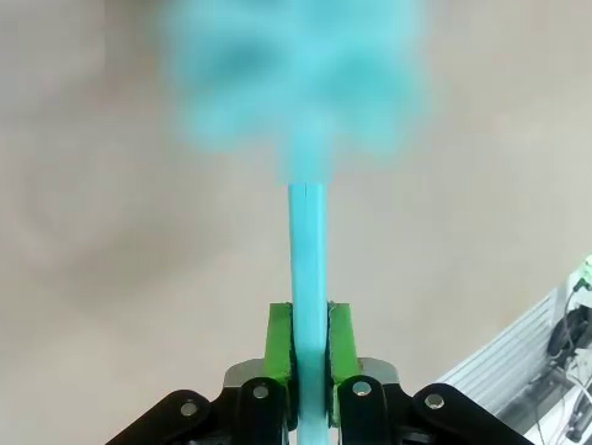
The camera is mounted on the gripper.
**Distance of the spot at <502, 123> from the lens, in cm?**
30.3

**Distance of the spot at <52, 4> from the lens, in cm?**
15.2

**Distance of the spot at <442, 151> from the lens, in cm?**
28.2

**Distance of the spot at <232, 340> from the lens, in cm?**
26.2

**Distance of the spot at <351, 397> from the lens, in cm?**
10.2

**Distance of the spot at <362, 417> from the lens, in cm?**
9.5

